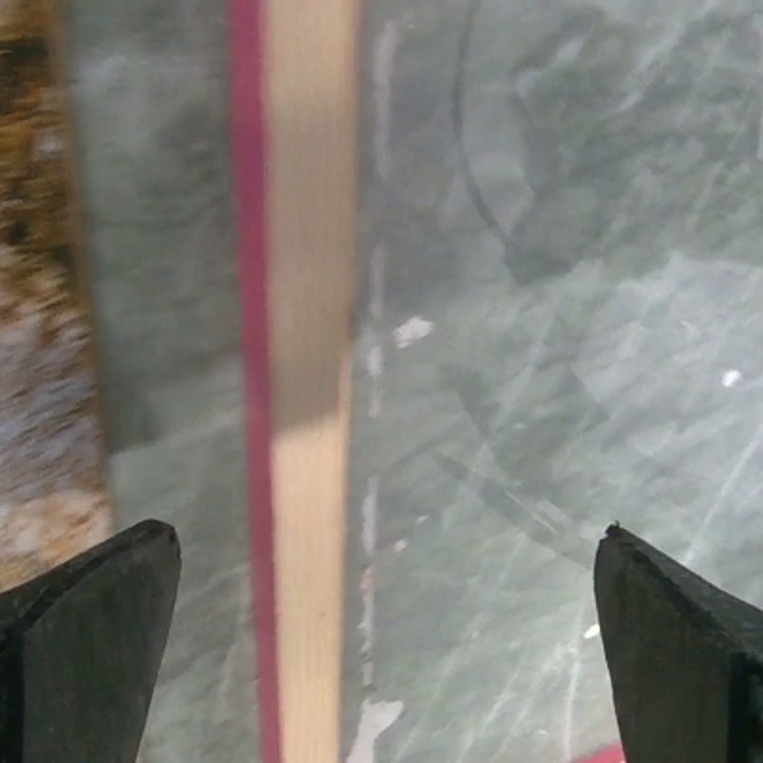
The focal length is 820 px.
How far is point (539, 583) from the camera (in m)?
0.250
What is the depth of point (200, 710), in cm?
21.0
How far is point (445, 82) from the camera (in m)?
0.158
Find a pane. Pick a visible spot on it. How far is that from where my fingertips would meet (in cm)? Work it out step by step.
Where the fingertips would meet: pixel (381, 538), depth ≈ 14.9 cm
Pane: pixel (147, 37), depth ≈ 13.1 cm
Forward = object depth − fingertip depth = 13.1 − 14.9 = -1.8 cm
Right of the fingertips ≈ -3.7 cm
Down from the fingertips ≈ -8.3 cm
Total distance = √(forward² + right² + down²) = √((-1.8)² + (-3.7)² + (-8.3)²) = 9.3 cm
